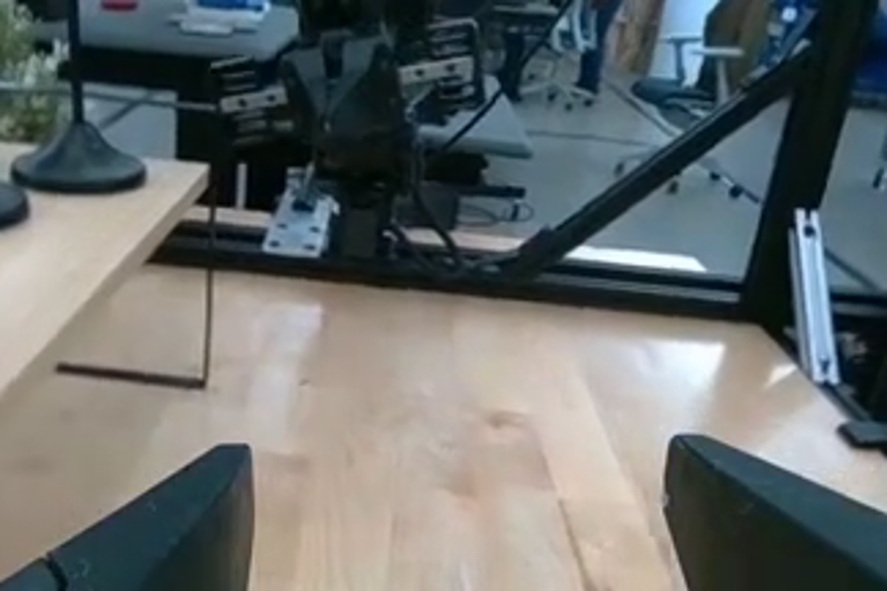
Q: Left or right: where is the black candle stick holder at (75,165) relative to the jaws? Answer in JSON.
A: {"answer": "left"}
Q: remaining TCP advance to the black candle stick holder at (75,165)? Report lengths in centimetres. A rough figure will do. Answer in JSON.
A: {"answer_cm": 35}
